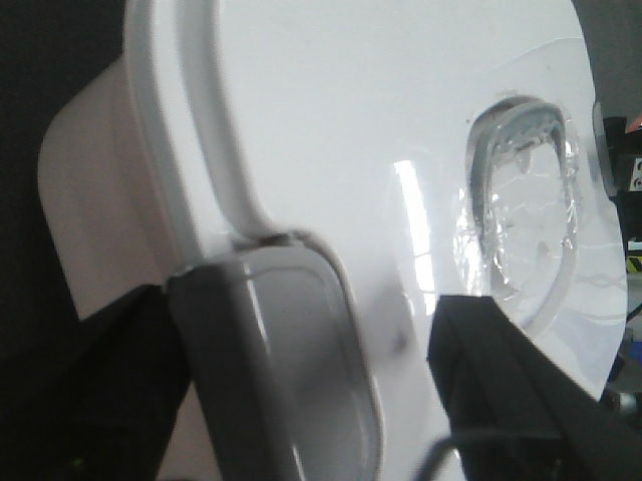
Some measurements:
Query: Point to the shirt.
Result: No shirt in this image
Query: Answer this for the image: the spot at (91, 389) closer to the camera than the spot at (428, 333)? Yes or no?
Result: Yes
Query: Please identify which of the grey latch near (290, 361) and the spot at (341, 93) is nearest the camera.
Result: grey latch near (290, 361)
